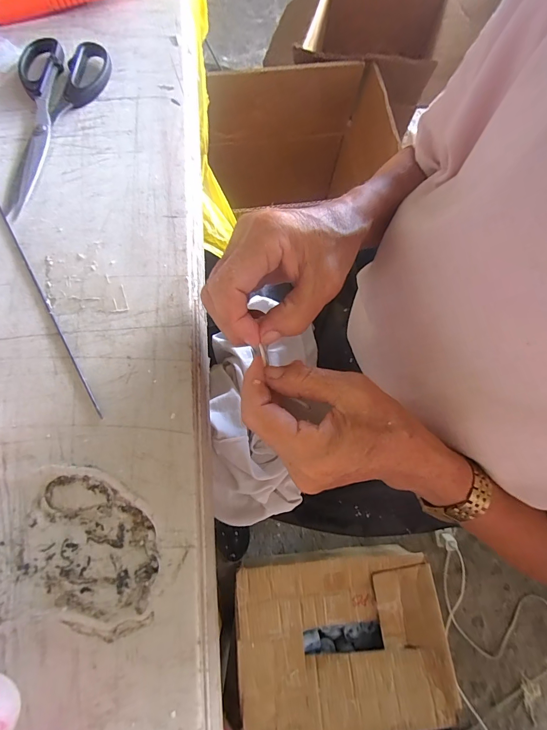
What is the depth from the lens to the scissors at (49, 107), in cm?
27.5
